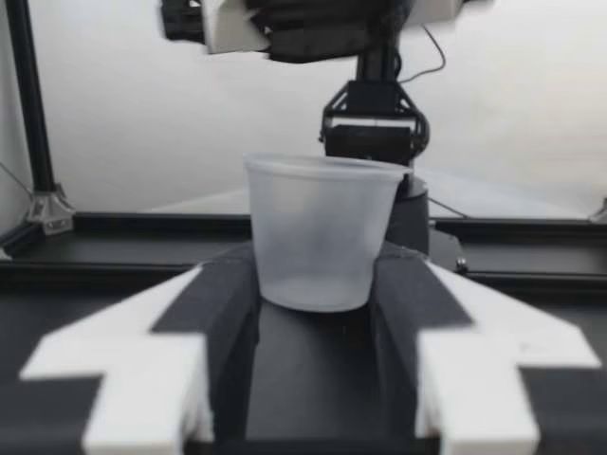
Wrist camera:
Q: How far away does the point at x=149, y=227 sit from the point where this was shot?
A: approx. 79.1 cm
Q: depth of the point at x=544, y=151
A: approx. 86.9 cm
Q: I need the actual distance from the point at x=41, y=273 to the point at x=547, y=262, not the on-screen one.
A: approx. 54.1 cm
